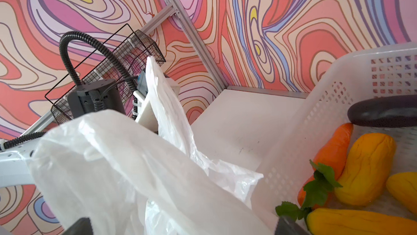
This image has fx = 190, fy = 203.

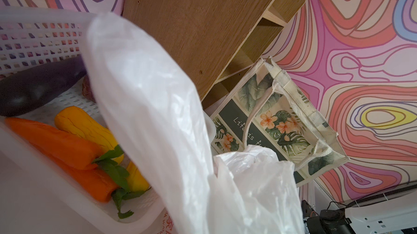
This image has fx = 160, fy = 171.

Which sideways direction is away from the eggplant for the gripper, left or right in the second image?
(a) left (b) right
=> (b) right
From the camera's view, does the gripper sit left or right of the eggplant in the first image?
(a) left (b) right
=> (a) left
